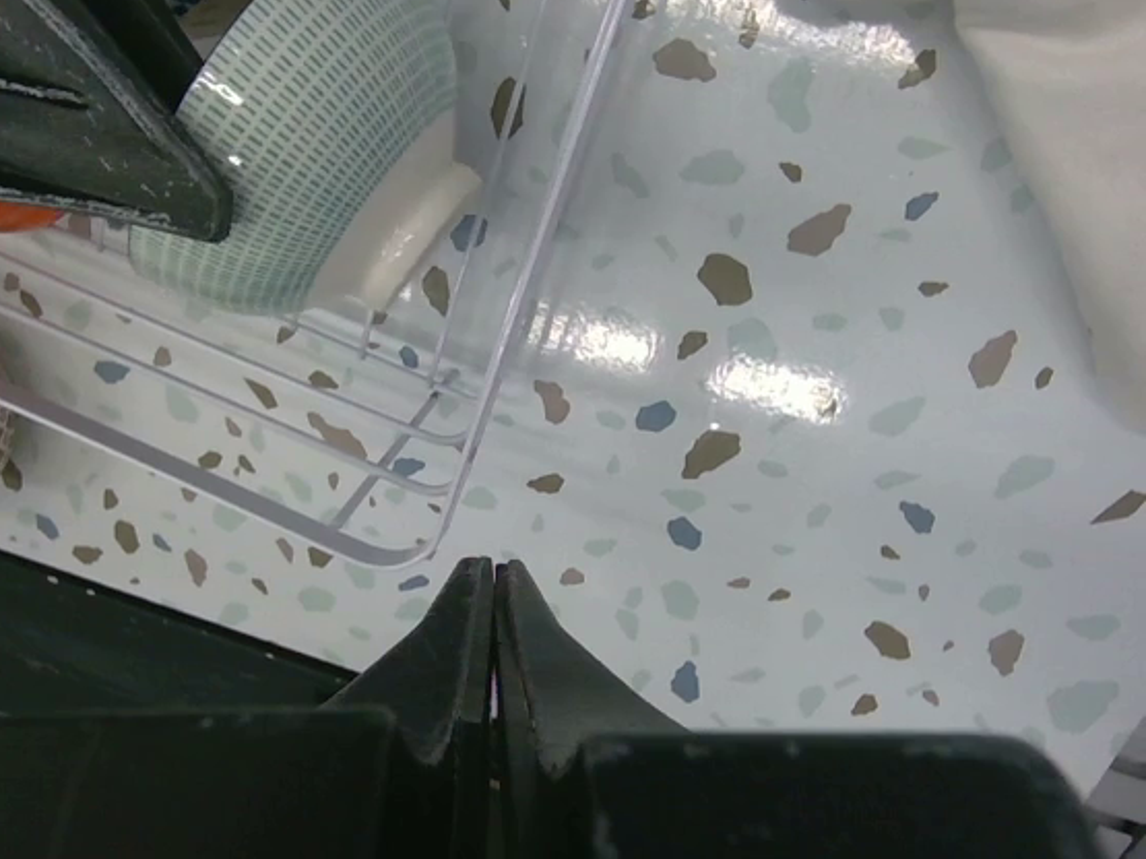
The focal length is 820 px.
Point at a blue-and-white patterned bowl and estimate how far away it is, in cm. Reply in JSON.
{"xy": [323, 100], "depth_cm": 17.9}
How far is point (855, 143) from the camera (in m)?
0.264
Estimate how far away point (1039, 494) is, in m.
0.291
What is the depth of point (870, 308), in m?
0.282
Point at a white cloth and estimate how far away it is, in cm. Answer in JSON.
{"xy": [1052, 34], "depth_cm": 20.3}
